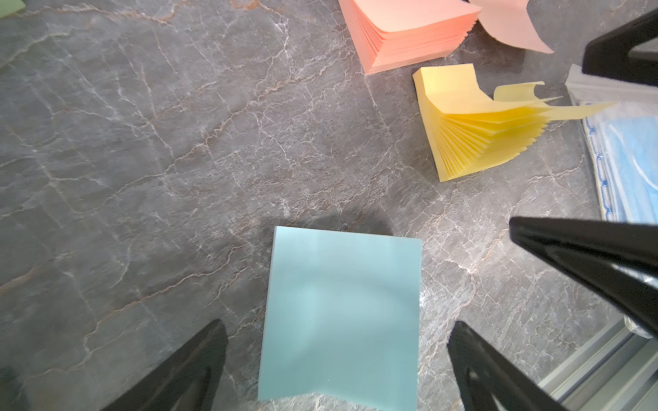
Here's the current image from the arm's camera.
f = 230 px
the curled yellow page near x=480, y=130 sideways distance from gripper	8.7 cm right.
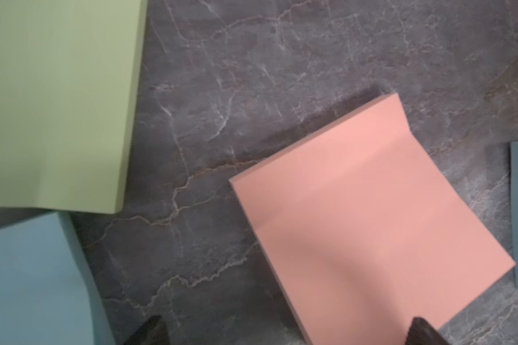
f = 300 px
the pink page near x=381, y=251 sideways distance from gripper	3.4 cm right.
